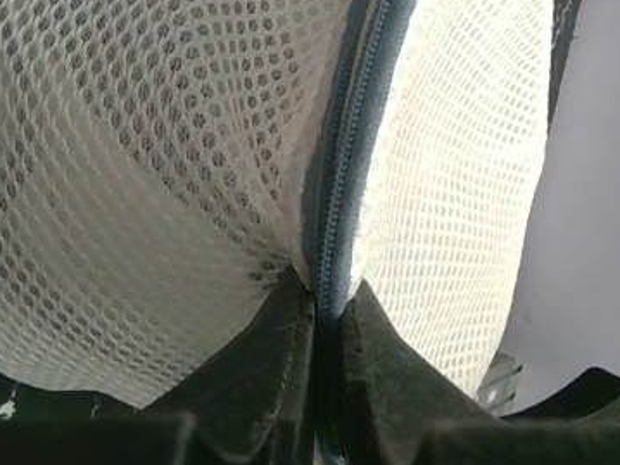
How much distance separates the camera from the surface at (273, 381)? [centimetres] Number only. Answer: 9.2
What's the camera's distance to the surface at (69, 97)? [centimetres] Number only. Answer: 15.0
Which lies at the greater depth: the surface at (563, 331) or the surface at (7, 49)? Answer: surface at (563, 331)
How long would a straight line from the surface at (69, 97) to the surface at (273, 381) be? [centimetres] Number only. Answer: 8.5
